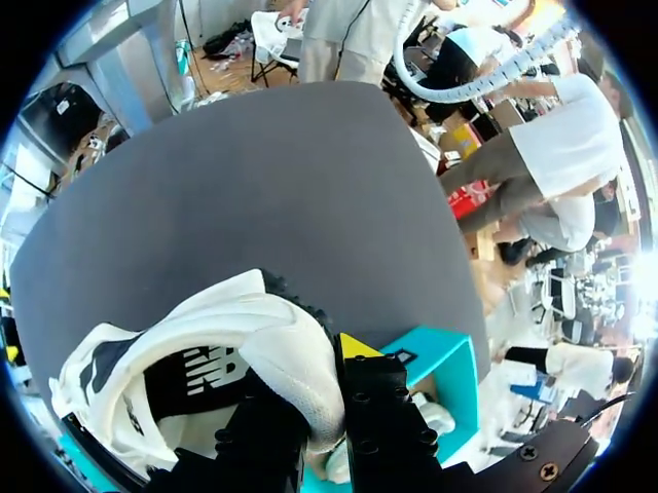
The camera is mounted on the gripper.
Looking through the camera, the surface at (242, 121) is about 15.1 in away.
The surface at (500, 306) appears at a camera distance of 61.7 in.
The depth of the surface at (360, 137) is 17.8 in.
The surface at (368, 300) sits 15.6 in from the camera.
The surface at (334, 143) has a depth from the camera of 17.0 in.
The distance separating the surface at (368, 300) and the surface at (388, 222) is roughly 6.4 in.
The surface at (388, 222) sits 17.0 in from the camera.
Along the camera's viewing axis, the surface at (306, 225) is 15.2 in out.
